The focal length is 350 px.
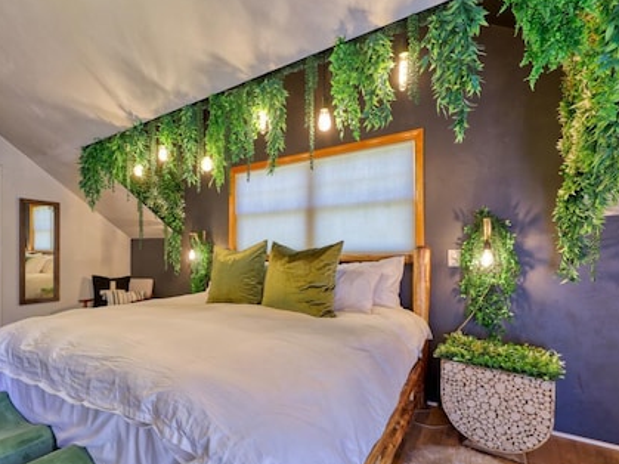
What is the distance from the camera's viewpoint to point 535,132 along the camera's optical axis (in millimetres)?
2649

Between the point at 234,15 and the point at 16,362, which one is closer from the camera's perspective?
the point at 16,362

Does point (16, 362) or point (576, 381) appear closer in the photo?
point (16, 362)

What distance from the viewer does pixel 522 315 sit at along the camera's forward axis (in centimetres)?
261

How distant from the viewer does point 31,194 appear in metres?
3.74

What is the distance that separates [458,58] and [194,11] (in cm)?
149

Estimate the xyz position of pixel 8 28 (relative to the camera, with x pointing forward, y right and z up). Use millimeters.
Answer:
(2312, -2197, 1473)

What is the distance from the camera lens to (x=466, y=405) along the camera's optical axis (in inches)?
86.4

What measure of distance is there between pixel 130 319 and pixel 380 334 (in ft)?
4.29

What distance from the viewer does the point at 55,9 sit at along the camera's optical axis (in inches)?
83.7

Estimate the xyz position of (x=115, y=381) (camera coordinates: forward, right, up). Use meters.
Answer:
(1.10, -0.69, -0.53)

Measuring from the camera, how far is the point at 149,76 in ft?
8.34

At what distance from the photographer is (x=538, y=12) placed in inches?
71.6

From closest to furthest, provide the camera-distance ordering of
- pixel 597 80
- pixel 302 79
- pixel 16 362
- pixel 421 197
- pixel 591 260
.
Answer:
pixel 16 362 → pixel 597 80 → pixel 591 260 → pixel 421 197 → pixel 302 79

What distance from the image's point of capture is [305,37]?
2199 millimetres

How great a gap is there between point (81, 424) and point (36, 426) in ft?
0.93

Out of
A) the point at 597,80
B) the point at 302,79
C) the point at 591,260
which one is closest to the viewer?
the point at 597,80

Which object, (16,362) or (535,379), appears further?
(535,379)

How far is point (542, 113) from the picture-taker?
8.66 ft

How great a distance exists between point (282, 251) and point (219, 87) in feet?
4.40

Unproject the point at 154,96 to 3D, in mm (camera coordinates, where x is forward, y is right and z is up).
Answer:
(2741, -1278, 1084)

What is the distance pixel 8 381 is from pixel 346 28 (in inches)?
105

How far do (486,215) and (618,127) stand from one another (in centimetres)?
92
